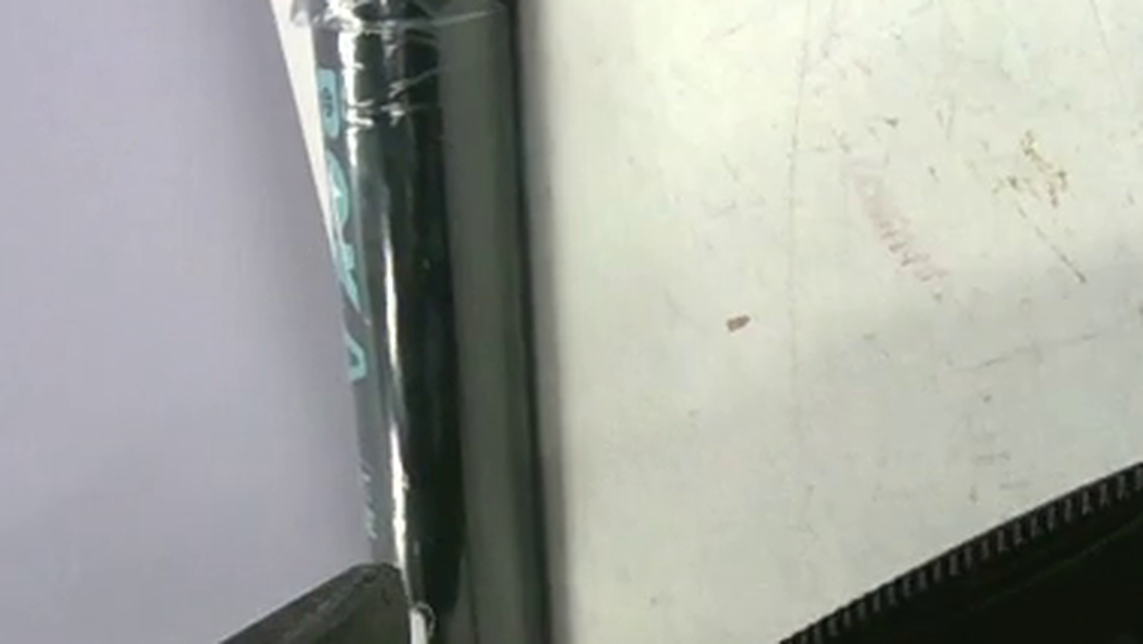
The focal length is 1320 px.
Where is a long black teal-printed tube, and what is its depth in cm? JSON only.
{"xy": [406, 1], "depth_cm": 41.4}
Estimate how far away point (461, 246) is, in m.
0.452
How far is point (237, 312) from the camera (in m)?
0.696
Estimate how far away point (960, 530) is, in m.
0.302
